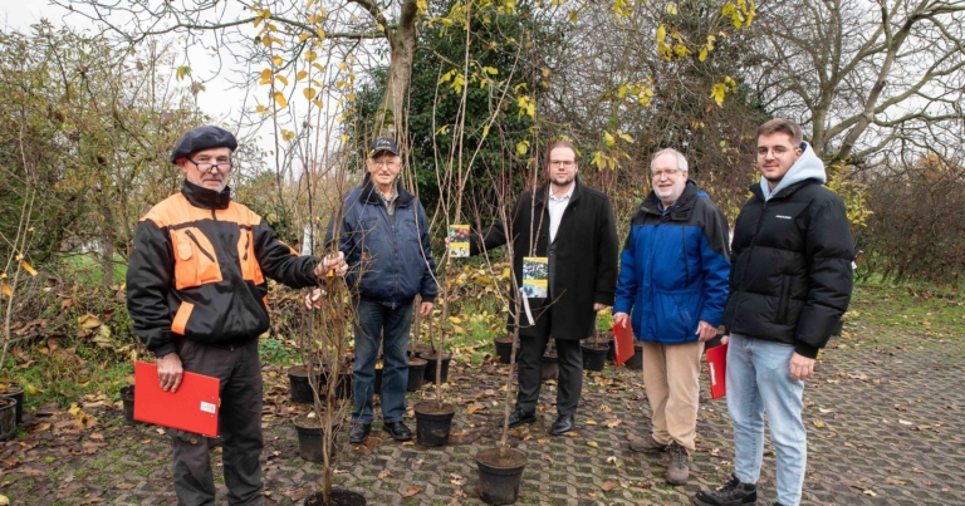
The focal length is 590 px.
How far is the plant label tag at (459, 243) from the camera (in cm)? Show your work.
Edges: (459, 224), (459, 258)
True size ~ 21.9 cm
Size in the image = 258 - 224 = 34 px
Depth = focal length * true size / size in the image = 590 * 21.9 / 34 = 380.0 cm
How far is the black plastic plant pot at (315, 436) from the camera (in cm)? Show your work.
Edges: (314, 418), (314, 462)
True size ~ 27.2 cm
Size in the image = 462 - 418 = 44 px
Depth = focal length * true size / size in the image = 590 * 27.2 / 44 = 364.7 cm
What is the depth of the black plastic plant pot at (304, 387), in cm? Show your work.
Edges: (289, 383), (326, 383)
True size ~ 29.4 cm
Size in the image = 326 - 289 = 37 px
Depth = focal length * true size / size in the image = 590 * 29.4 / 37 = 468.8 cm
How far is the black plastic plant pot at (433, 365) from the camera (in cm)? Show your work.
Edges: (435, 352), (435, 382)
True size ~ 27.1 cm
Size in the image = 382 - 352 = 30 px
Depth = focal length * true size / size in the image = 590 * 27.1 / 30 = 533.0 cm
